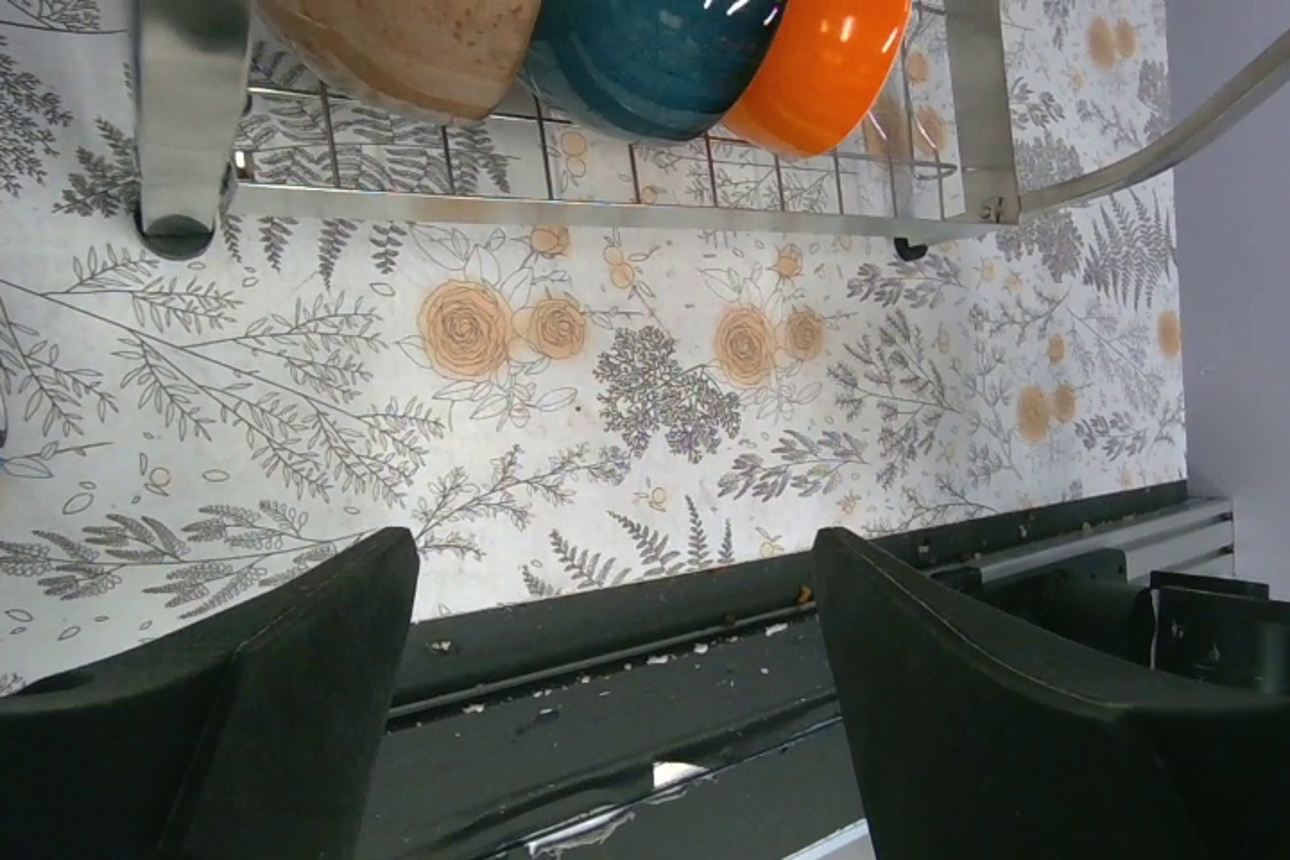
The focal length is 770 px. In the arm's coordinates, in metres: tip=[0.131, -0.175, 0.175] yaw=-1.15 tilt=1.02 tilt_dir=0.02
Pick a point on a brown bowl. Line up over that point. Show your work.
Brown bowl: at (416, 54)
Where the gripper would land: (381, 496)
Offset right in the picture ≈ -0.024 m (as if seen from straight overhead; perspective puts the point's pixel right of the landing spot)
Offset up in the picture ≈ 0.112 m
Picture right, in the arm's axes = (cos(yaw), sin(yaw)) = (cos(-1.15), sin(-1.15)) = (0.408, -0.913)
Picture up, in the arm's axes = (-sin(yaw), cos(yaw)) = (0.913, 0.408)
Move = offset right * picture right + offset up * picture up = -0.024 * (0.408, -0.913) + 0.112 * (0.913, 0.408) = (0.092, 0.068) m
New position = tip + move = (0.131, -0.175) + (0.092, 0.068) = (0.223, -0.107) m
Distance to move = sqrt(0.092^2 + 0.068^2) = 0.114 m
Lined up to begin with (within 0.02 m)? 0.114 >= 0.02, so no
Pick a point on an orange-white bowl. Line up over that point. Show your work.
Orange-white bowl: at (807, 99)
Where the gripper would land: (381, 496)
Offset right in the picture ≈ 0.110 m
Offset up in the picture ≈ 0.137 m
Picture right, in the arm's axes = (cos(yaw), sin(yaw)) = (cos(-1.15), sin(-1.15)) = (0.408, -0.913)
Picture up, in the arm's axes = (-sin(yaw), cos(yaw)) = (0.913, 0.408)
Move = offset right * picture right + offset up * picture up = 0.110 * (0.408, -0.913) + 0.137 * (0.913, 0.408) = (0.170, -0.045) m
New position = tip + move = (0.131, -0.175) + (0.170, -0.045) = (0.301, -0.220) m
Distance to move = sqrt(0.170^2 + (-0.045)^2) = 0.176 m
Lined up to begin with (within 0.02 m)? 0.176 >= 0.02, so no
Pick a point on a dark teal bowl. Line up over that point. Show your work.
Dark teal bowl: at (638, 63)
Where the gripper would land: (381, 496)
Offset right in the picture ≈ 0.040 m
Offset up in the picture ≈ 0.129 m
Picture right, in the arm's axes = (cos(yaw), sin(yaw)) = (cos(-1.15), sin(-1.15)) = (0.408, -0.913)
Picture up, in the arm's axes = (-sin(yaw), cos(yaw)) = (0.913, 0.408)
Move = offset right * picture right + offset up * picture up = 0.040 * (0.408, -0.913) + 0.129 * (0.913, 0.408) = (0.134, 0.016) m
New position = tip + move = (0.131, -0.175) + (0.134, 0.016) = (0.265, -0.159) m
Distance to move = sqrt(0.134^2 + 0.016^2) = 0.135 m
Lined up to begin with (within 0.02 m)? 0.135 >= 0.02, so no
